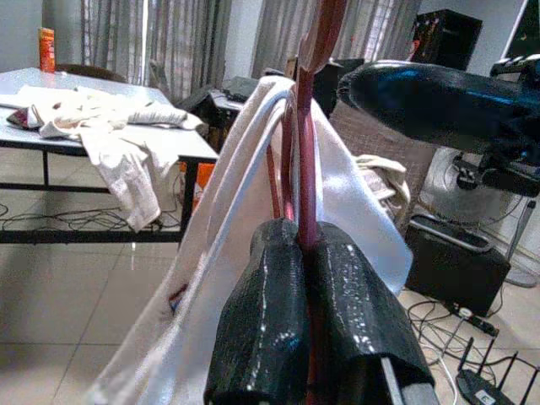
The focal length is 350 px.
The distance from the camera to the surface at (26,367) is 0.91 m.
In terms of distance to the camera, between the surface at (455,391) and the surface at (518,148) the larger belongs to the surface at (455,391).
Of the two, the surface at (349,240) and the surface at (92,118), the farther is the surface at (92,118).
